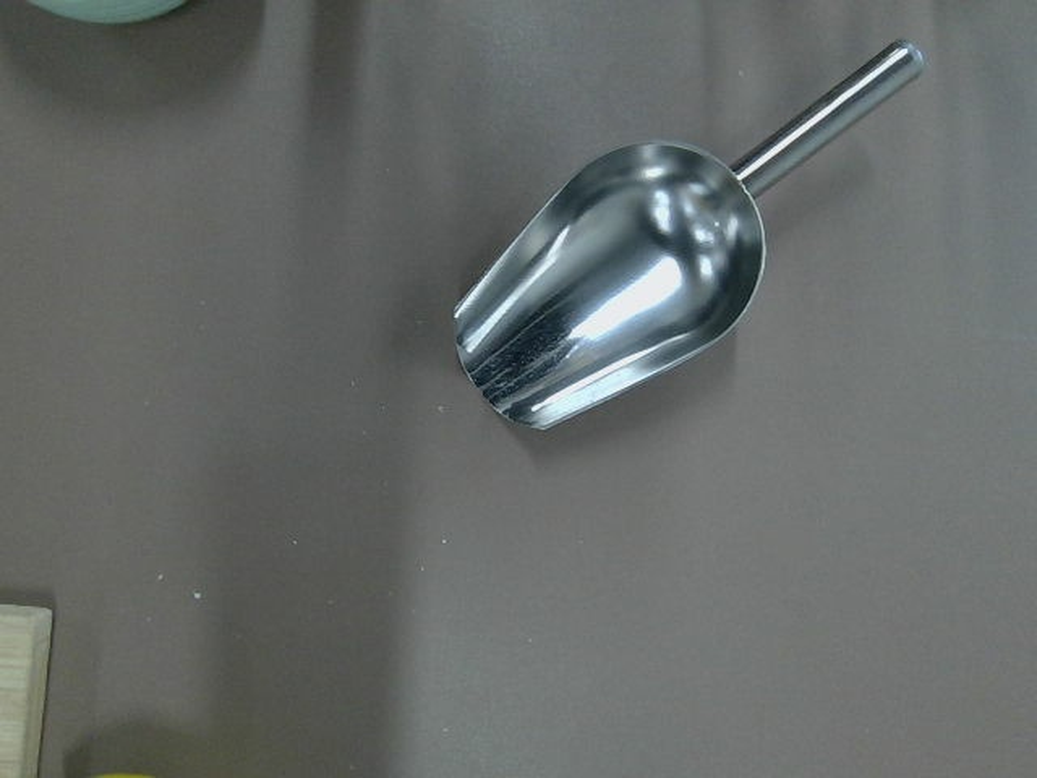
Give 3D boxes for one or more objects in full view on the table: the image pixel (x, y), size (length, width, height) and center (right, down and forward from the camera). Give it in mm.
- metal scoop: [652, 253]; [255, 97, 38]; [87, -75, 353] mm

